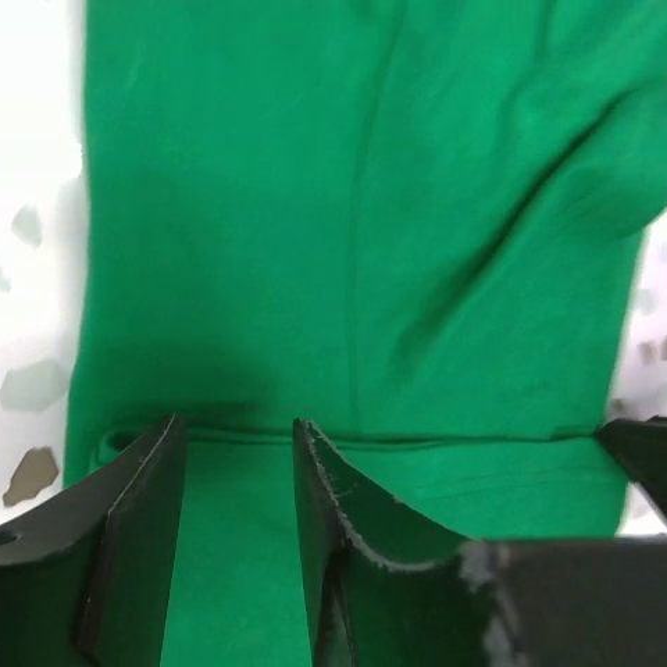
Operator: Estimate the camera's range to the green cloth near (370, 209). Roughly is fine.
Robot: I'd estimate 0.18 m.
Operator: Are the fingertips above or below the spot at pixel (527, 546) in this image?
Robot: In the image, the fingertips are above the spot at pixel (527, 546).
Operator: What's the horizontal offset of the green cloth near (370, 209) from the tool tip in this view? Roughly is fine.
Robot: It's 0.04 m right.
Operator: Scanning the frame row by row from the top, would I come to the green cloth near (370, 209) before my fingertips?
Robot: Yes.
